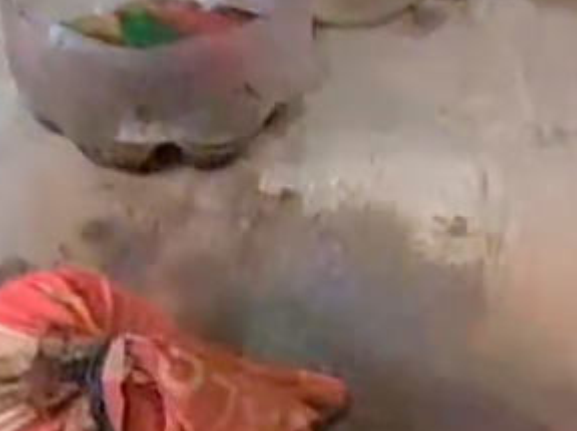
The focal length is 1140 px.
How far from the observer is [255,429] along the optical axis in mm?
636

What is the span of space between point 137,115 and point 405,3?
303 mm

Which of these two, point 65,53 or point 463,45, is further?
point 463,45

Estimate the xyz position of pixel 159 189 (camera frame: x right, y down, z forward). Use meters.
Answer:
(-0.100, -0.020, 0.881)

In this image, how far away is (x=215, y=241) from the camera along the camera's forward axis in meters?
0.86

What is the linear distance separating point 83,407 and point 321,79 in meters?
0.47

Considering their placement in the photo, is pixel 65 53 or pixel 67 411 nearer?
pixel 67 411

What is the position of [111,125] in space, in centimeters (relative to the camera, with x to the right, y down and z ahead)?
(-13.7, -6.9, 87.2)

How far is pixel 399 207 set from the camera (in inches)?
33.51

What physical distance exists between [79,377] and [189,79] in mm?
315

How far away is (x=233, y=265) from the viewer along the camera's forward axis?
0.85 m

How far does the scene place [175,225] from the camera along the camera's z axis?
2.851ft

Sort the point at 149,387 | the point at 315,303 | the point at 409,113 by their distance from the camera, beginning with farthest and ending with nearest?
the point at 409,113 > the point at 315,303 > the point at 149,387

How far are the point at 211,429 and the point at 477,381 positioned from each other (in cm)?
21.7

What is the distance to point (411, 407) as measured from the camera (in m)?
0.75

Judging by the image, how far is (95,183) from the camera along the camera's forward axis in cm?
88.1

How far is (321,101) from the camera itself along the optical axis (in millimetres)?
995

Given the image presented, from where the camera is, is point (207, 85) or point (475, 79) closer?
point (207, 85)

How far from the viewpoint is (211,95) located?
881mm

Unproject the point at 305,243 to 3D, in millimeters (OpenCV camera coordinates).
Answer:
(12, 21, 852)

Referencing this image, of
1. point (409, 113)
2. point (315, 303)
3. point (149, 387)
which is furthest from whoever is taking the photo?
point (409, 113)

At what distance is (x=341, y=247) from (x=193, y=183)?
130 millimetres

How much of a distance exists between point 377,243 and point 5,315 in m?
0.29
